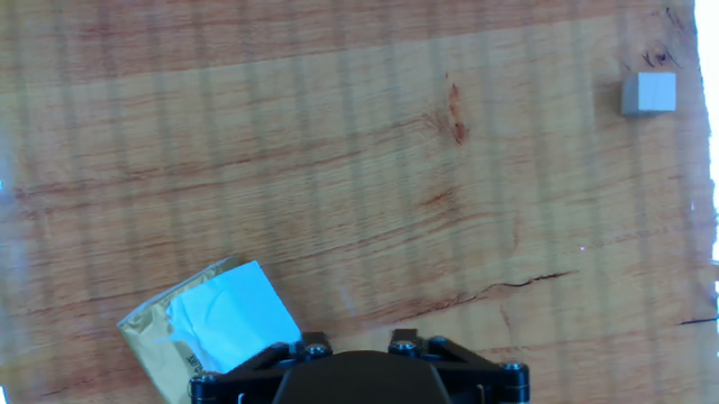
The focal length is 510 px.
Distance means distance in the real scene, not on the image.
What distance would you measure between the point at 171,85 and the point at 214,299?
19.0cm

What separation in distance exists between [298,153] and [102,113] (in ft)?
0.563

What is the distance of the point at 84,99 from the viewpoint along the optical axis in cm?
43.9

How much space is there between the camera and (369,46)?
43.8 cm

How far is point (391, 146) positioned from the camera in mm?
441

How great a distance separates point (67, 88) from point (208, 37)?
129 millimetres

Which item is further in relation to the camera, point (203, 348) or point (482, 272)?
point (482, 272)

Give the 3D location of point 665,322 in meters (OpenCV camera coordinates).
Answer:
(0.263, 0.099, 0.443)

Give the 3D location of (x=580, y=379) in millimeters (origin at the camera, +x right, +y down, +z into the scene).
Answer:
(188, 149, 444)

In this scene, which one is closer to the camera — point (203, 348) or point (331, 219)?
point (203, 348)

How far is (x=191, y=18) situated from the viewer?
0.437 metres

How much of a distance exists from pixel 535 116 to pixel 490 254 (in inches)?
4.94

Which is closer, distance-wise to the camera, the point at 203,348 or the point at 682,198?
the point at 203,348

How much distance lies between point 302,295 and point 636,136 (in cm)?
32.0

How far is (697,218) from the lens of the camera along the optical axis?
441mm

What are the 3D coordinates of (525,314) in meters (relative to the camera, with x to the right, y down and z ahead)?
(0.141, 0.092, 0.443)

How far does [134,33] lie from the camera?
438mm

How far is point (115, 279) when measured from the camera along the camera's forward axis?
444 millimetres

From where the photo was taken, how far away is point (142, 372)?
44.3 centimetres

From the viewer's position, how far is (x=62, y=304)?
0.443m

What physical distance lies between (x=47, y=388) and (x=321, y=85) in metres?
0.357
